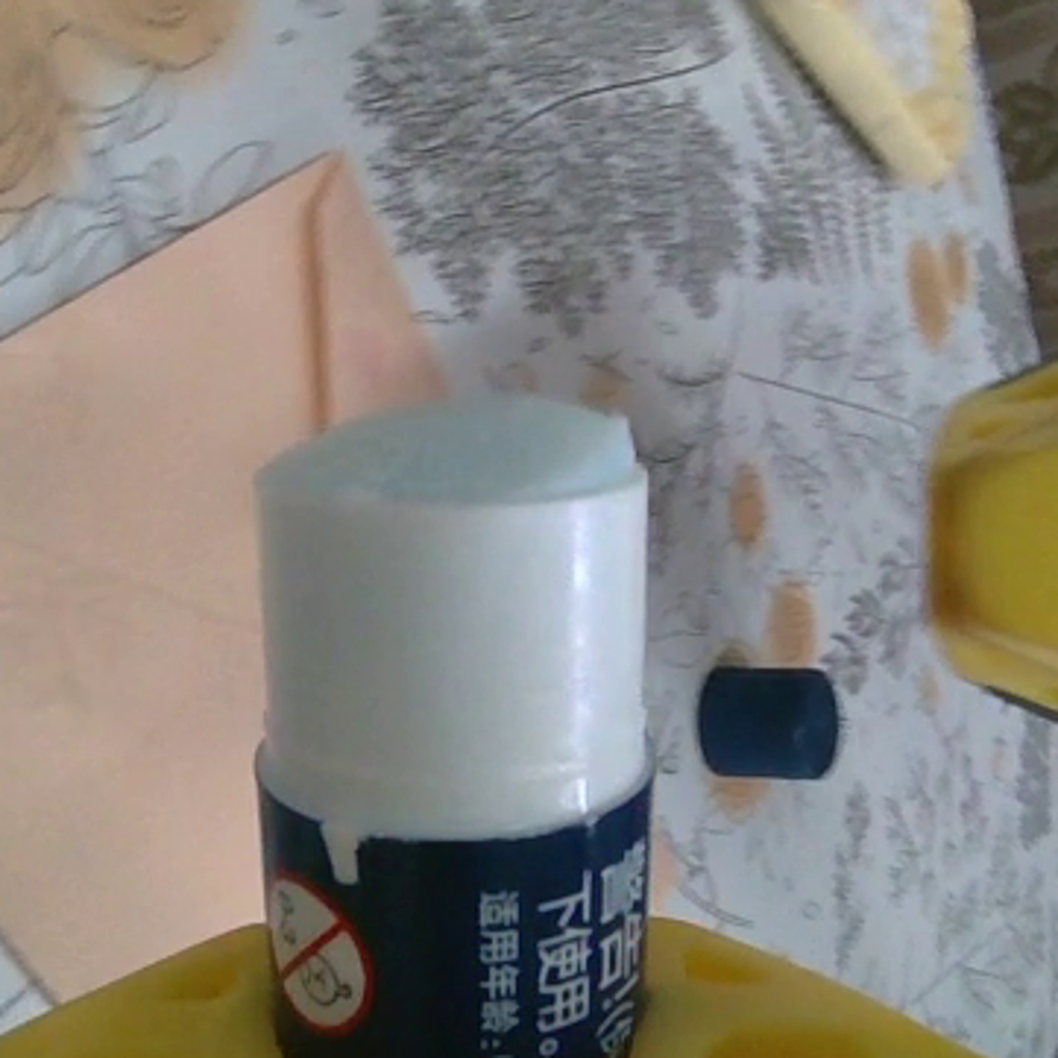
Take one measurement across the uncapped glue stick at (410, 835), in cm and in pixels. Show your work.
Real size ~ 2.2 cm
Edge pixels: (265, 835), (646, 835)
Size in the image = 646 - 265 = 381 px
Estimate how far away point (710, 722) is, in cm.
25.9
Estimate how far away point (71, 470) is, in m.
0.145
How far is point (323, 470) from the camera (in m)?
0.064
